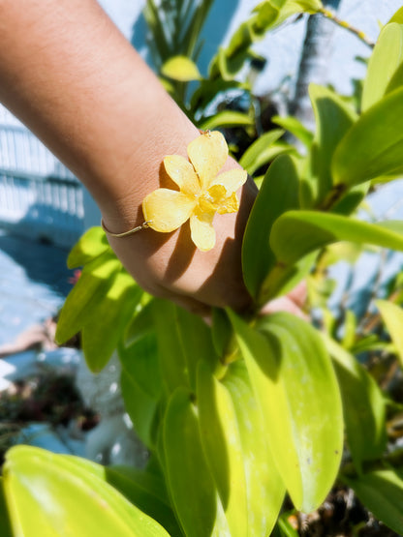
distance the yellow orchid flower at (x=196, y=191) to the broad green leaf at (x=295, y=403) = 11.1 centimetres
viewer distance to the orchid petal at (x=207, y=156) = 28.6 centimetres
camera-to-broad green leaf at (x=295, y=403) distance = 29.4 centimetres
camera depth of the spot at pixel (x=151, y=189) = 28.3 centimetres
nearer item, the spot at pixel (x=161, y=223) vs the spot at pixel (x=239, y=43) = the spot at pixel (x=161, y=223)
the yellow orchid flower distance to camera = 28.7 centimetres
the spot at pixel (x=145, y=186) observed depth = 28.1 centimetres
